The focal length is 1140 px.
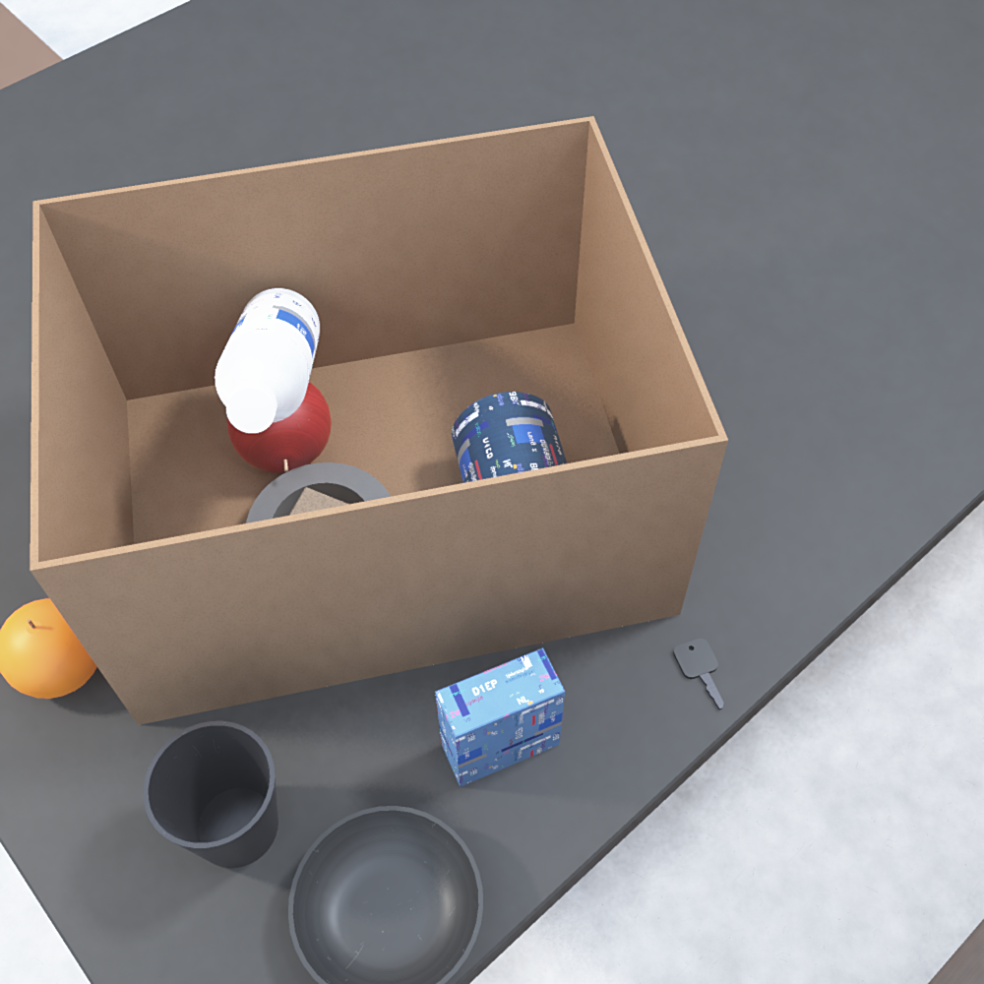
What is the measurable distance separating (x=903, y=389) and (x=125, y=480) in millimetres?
647

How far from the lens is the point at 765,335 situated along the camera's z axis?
1.000 metres

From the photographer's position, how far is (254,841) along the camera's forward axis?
708 mm

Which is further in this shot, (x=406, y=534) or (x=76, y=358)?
(x=76, y=358)

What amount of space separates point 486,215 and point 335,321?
15.7 cm

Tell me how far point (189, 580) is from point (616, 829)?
327 mm

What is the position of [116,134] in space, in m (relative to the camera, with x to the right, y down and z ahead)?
(-0.383, -0.365, 1.158)

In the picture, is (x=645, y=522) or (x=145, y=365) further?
(x=145, y=365)

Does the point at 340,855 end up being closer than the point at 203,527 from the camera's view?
Yes

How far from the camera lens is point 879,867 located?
1.520 metres

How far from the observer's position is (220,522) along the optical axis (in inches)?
35.19

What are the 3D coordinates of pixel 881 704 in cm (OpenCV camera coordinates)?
(56.5, 30.8, 165.0)

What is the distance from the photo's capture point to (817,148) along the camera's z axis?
1.137 metres

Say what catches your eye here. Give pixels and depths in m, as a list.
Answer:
- key (699, 665): 0.822 m
- cup (215, 793): 0.768 m

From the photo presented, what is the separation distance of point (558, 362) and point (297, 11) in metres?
0.585

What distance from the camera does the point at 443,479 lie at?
3.001 ft

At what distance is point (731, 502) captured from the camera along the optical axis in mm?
903

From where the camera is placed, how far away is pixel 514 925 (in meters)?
0.726
